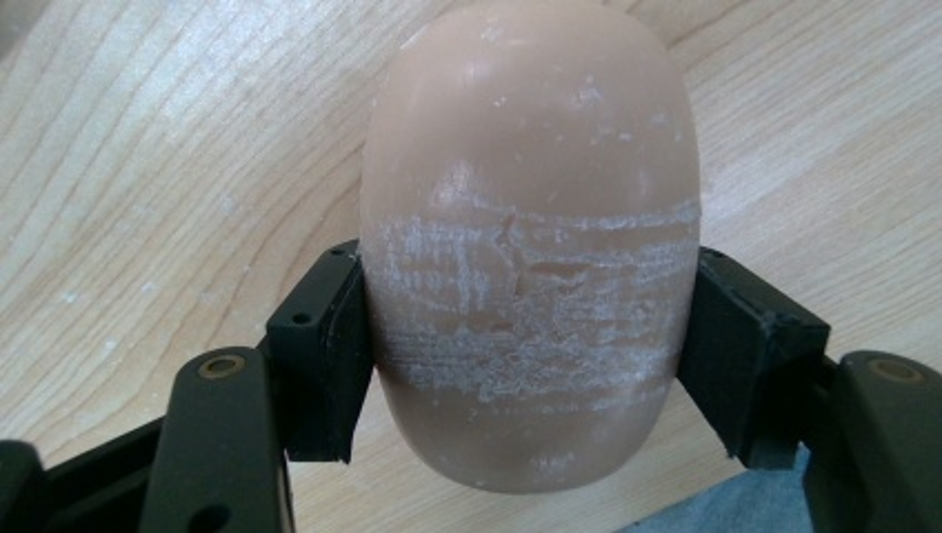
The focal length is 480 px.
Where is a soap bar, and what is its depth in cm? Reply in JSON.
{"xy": [532, 192], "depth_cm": 6.2}
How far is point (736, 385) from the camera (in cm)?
7.0
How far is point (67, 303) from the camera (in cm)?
12.4
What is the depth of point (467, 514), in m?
0.156
